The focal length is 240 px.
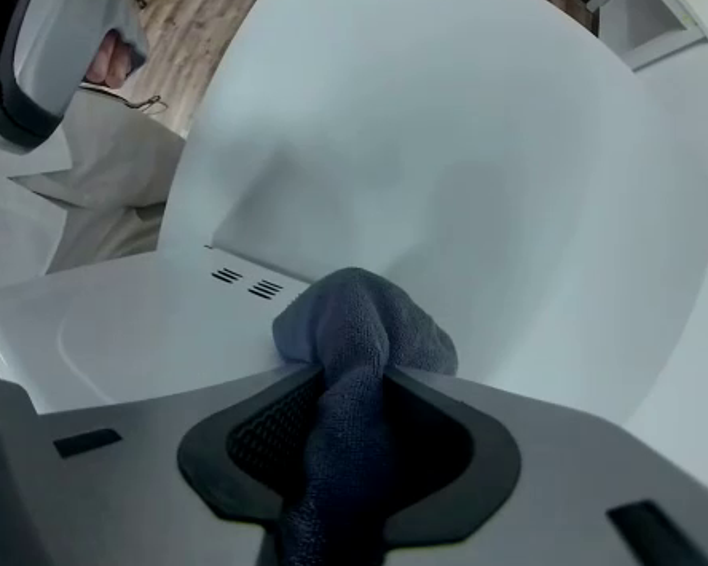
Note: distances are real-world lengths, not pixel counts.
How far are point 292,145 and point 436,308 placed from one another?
0.252 meters

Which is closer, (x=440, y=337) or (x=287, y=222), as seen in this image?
(x=440, y=337)

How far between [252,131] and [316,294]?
0.242 metres

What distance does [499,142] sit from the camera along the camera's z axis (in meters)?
0.219

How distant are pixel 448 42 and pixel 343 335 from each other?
334mm

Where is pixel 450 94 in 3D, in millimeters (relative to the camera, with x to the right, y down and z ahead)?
(110, -207, 209)

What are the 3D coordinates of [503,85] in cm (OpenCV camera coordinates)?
(17.8, -22.5, 19.8)

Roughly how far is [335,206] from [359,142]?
0.250 feet

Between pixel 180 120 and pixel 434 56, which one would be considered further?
pixel 180 120

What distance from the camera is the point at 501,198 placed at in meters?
0.237

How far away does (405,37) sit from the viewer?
0.629 feet

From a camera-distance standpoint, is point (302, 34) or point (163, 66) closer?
point (302, 34)

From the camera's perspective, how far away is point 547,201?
0.231m

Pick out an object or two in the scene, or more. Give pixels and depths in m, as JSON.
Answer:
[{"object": "dark blue-grey cloth", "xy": [361, 329], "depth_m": 0.107}]

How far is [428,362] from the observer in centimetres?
12.0

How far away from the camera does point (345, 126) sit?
0.230 metres

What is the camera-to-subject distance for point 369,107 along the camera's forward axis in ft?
0.729

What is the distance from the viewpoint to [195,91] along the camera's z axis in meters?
0.977
